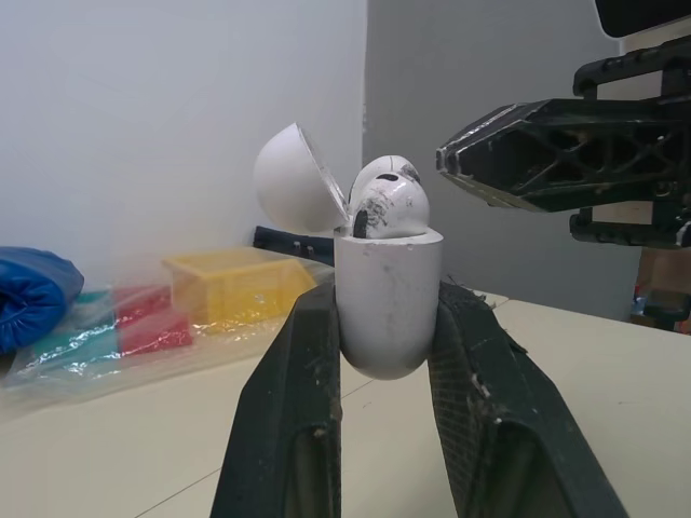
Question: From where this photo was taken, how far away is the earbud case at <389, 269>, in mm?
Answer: 74 mm

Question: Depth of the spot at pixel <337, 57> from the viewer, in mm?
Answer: 866 mm

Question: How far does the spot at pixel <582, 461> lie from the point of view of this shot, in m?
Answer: 0.056 m

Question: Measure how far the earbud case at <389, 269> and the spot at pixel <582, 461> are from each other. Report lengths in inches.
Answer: 1.6 in

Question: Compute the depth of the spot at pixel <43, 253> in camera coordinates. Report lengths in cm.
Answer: 50.5 cm

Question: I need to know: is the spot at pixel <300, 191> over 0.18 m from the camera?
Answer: no

